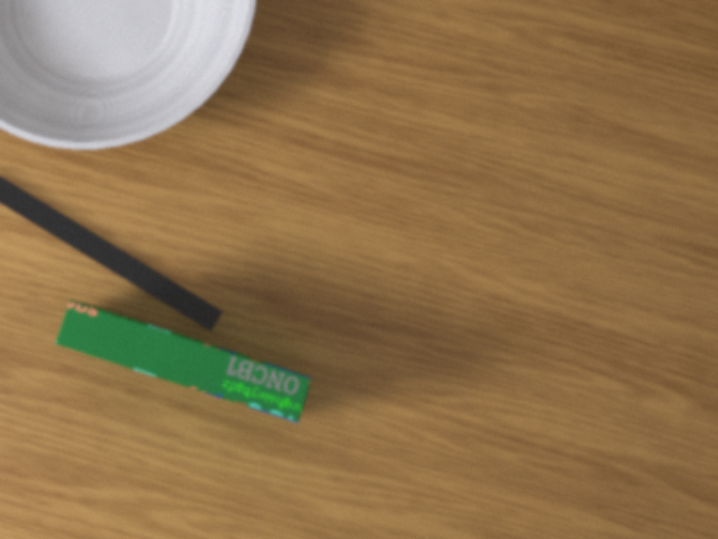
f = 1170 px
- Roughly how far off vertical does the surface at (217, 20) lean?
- 48°
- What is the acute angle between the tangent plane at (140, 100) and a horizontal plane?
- 40°
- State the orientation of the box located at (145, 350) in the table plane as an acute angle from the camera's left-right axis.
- 17°
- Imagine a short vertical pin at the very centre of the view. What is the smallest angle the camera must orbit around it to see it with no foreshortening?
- 84°
